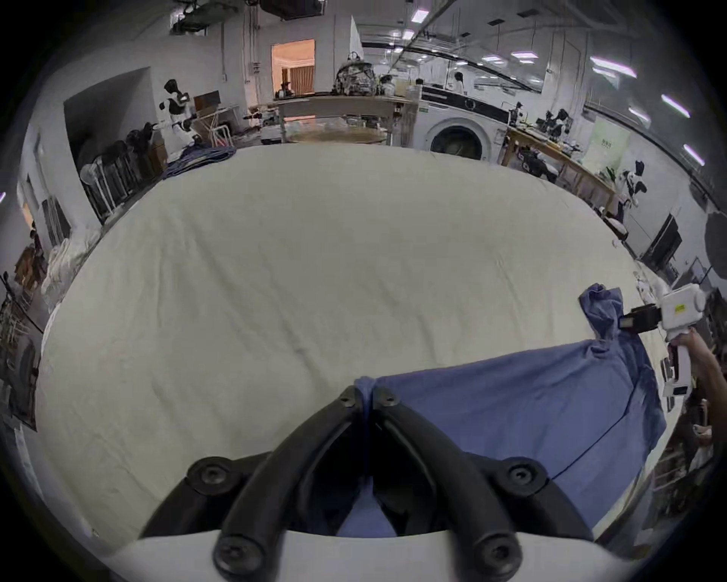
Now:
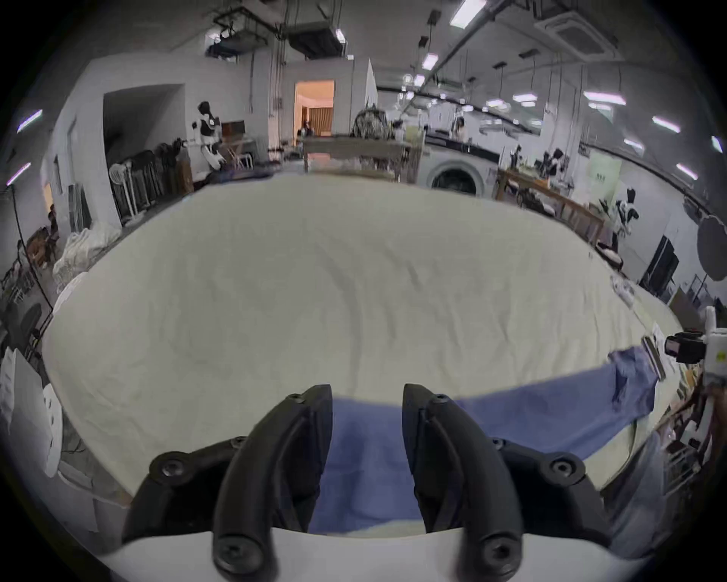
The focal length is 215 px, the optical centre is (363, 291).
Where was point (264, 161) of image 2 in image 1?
[243, 129]
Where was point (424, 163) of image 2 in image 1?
[421, 119]
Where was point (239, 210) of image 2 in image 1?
[182, 218]
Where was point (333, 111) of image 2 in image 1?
[314, 69]
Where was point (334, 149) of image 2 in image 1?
[315, 109]
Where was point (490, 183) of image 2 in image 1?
[497, 143]
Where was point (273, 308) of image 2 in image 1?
[220, 429]
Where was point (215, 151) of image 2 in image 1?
[187, 128]
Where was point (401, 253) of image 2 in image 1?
[407, 286]
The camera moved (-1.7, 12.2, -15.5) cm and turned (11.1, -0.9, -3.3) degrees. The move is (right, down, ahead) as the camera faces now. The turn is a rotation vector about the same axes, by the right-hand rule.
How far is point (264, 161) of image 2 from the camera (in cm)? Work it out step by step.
Same point in image 1: (243, 129)
Lens distortion: too large to triangulate
Depth ~ 440.2 cm
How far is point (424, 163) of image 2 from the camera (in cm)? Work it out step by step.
Same point in image 1: (421, 119)
Lens distortion: too large to triangulate
Depth ~ 127.8 cm
